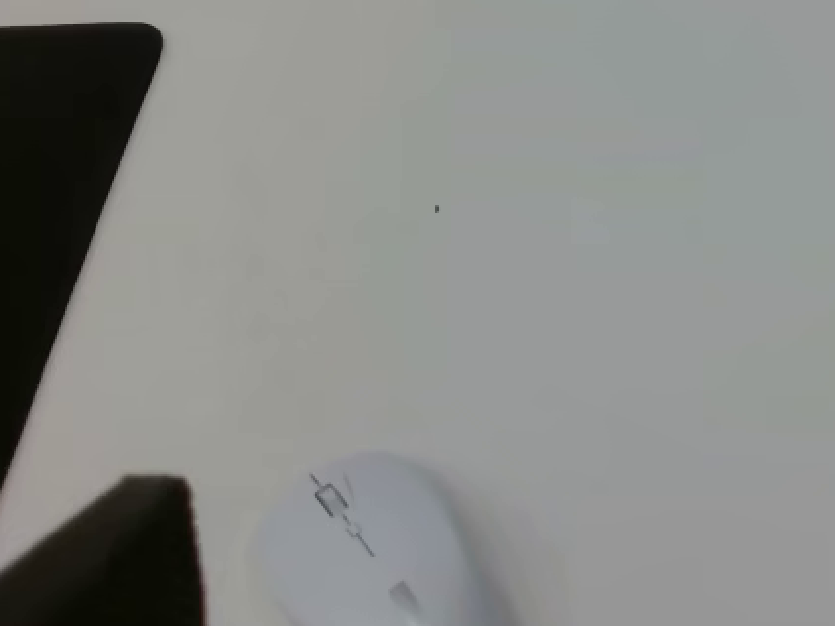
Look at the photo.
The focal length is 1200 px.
* **fingertips to the mouse:** left 6.4 centimeters, down 17.3 centimeters, forward 21.2 centimeters
